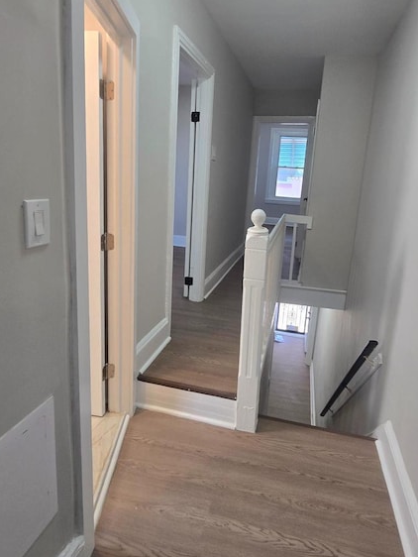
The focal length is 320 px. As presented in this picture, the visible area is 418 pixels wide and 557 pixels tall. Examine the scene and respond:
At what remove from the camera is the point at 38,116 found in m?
0.80

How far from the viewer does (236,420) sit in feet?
6.30

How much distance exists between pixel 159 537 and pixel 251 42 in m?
3.70

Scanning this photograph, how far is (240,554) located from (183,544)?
22cm

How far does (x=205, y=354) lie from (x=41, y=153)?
5.89 feet

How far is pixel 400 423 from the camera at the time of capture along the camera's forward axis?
62.7 inches

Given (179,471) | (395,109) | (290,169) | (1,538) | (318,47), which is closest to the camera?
(1,538)

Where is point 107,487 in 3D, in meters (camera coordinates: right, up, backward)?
(-0.45, -0.93, -1.60)

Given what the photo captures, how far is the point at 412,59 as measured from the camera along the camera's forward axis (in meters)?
1.83

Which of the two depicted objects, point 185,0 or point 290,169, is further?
point 290,169

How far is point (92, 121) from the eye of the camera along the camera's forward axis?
4.94 ft

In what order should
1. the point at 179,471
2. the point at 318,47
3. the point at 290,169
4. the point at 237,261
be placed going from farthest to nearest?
the point at 290,169 → the point at 237,261 → the point at 318,47 → the point at 179,471

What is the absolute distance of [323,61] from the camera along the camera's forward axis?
10.3ft

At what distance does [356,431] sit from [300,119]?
3994mm

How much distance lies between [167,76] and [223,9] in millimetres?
1048

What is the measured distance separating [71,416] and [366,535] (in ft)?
4.20

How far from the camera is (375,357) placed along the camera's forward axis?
2.09 metres

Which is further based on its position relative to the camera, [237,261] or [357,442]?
[237,261]

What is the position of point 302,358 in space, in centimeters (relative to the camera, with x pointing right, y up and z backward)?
(194, -155, -660)

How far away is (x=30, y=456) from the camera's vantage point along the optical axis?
965 mm

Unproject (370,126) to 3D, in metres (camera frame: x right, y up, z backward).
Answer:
(1.68, 1.58, -3.02)

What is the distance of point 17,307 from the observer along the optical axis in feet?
2.76

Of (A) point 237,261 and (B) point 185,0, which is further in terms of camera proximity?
(A) point 237,261
